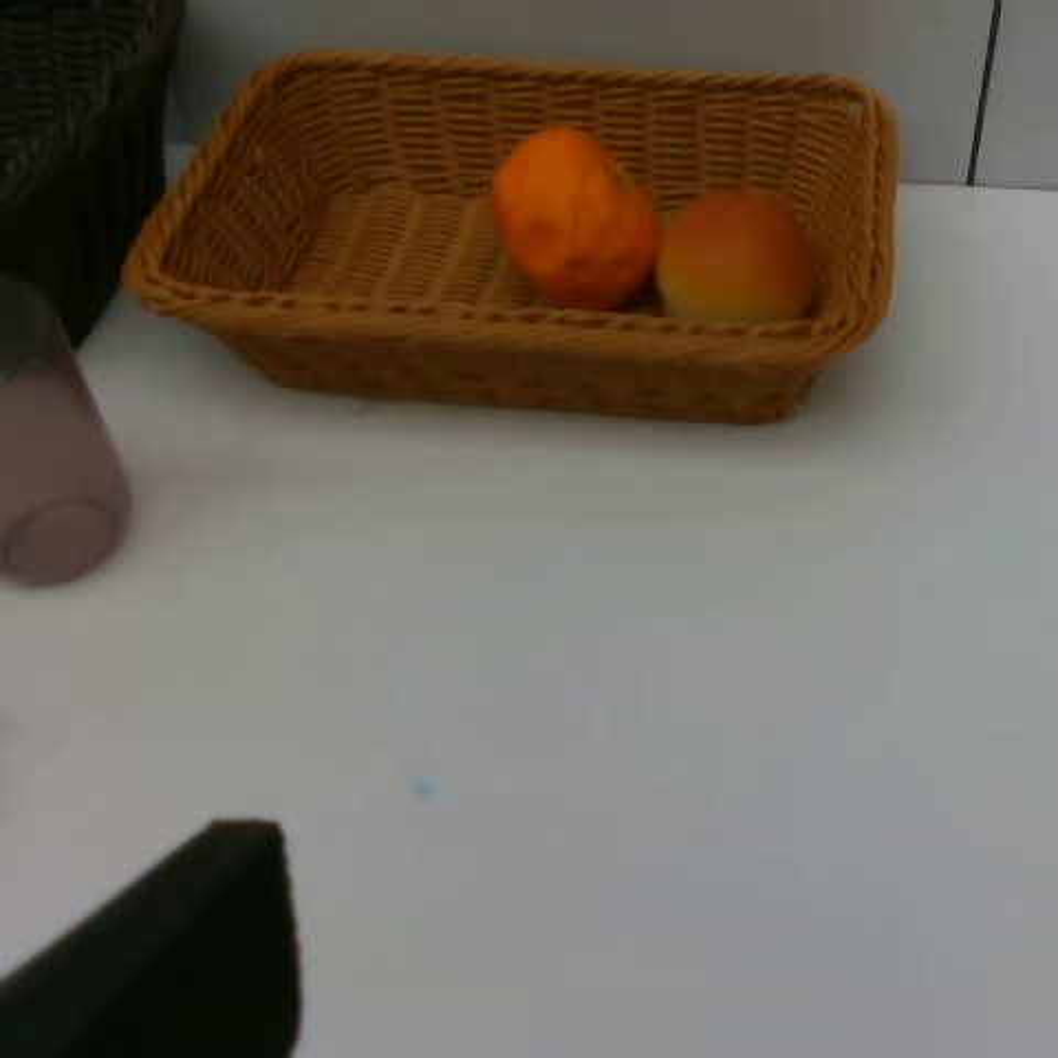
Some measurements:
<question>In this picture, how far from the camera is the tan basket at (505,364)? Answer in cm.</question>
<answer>51 centimetres</answer>
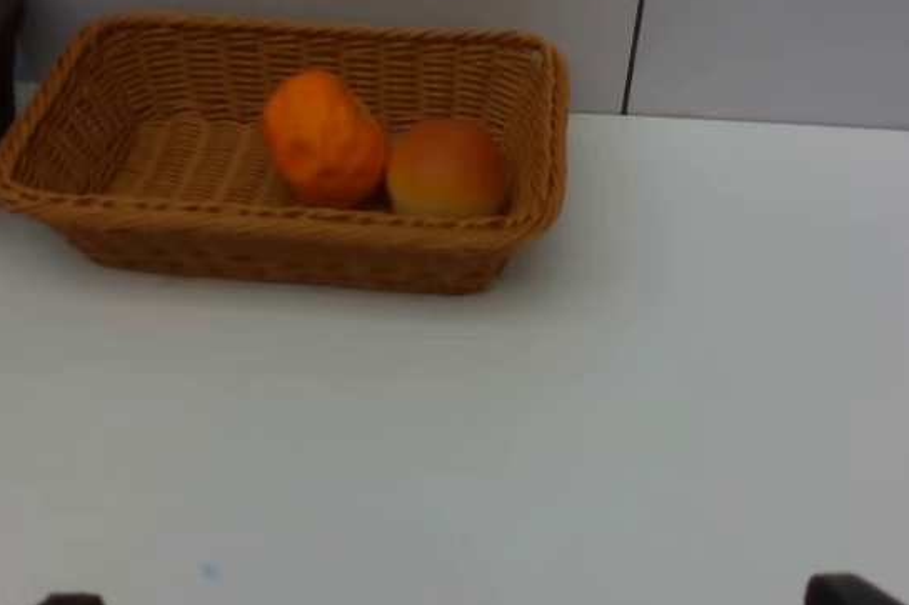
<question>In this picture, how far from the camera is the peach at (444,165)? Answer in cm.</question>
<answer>49 centimetres</answer>
